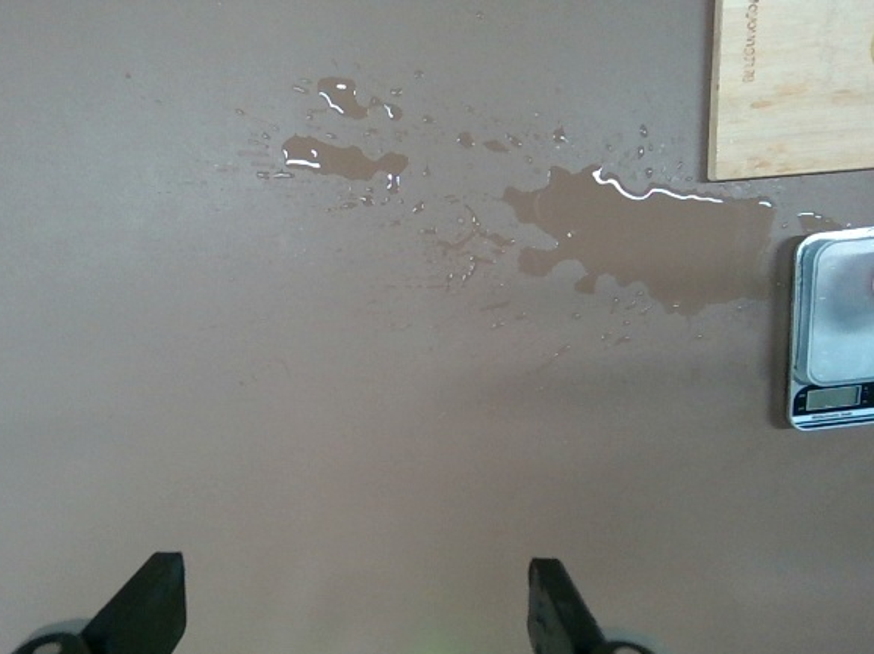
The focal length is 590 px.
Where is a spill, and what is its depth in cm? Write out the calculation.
Pixel: (694, 248)
Opposite edges: (519, 219), (760, 264)
Span in pixels = sqrt((760 - 519)^2 + (264 - 219)^2) = 245 px
Physical span: about 25.1 cm
Depth = focal length * physical span / span in pixels = 590 * 25.1 / 245 = 60.4 cm
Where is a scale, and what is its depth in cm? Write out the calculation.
Pixel: (832, 320)
Opposite edges: (830, 233), (830, 426)
Span in pixels = 426 - 233 = 193 px
Physical span: about 20.1 cm
Depth = focal length * physical span / span in pixels = 590 * 20.1 / 193 = 61.4 cm
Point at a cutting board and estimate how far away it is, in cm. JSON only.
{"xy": [791, 104], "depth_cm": 53.9}
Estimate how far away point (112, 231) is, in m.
0.58
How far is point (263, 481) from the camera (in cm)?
64.3
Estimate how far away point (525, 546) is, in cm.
66.4
